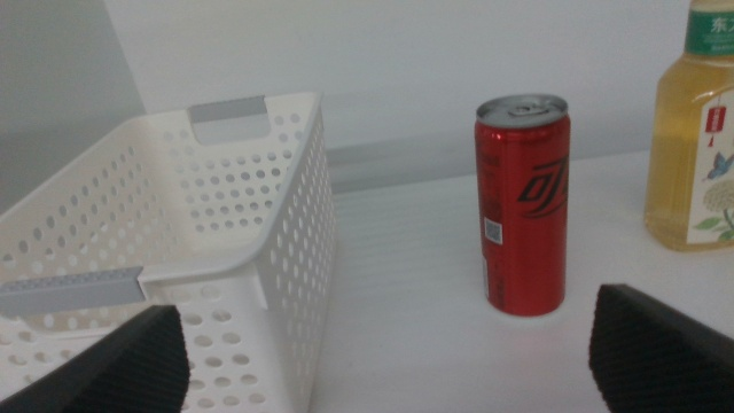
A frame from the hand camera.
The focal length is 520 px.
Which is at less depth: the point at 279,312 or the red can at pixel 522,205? the point at 279,312
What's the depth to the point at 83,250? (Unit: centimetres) 35.8 centimetres
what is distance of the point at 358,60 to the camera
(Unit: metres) 0.568 metres
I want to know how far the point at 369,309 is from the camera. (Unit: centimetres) 40.8 centimetres
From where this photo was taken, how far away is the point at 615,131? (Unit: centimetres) 60.9 centimetres
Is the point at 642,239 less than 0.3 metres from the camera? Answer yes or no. no
